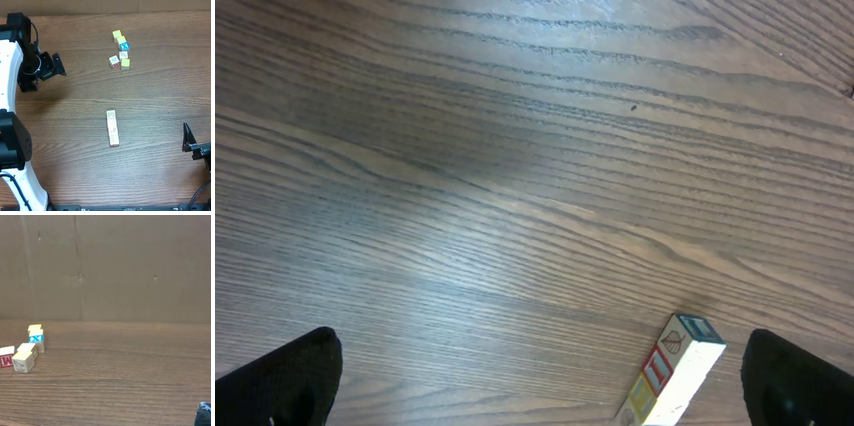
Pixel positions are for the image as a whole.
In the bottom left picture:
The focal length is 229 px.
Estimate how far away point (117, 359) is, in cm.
46.3
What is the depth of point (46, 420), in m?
0.334
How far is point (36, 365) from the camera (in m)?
0.465
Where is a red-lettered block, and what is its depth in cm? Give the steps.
Location: (6, 355)
Edge pixels: (6, 346), (6, 367)
Span in pixels = 367 − 346 = 21 px
Actual span ≈ 4.1 cm
Distance = focal length × actual span / span in pixels = 229 × 4.1 / 21 = 44.7 cm
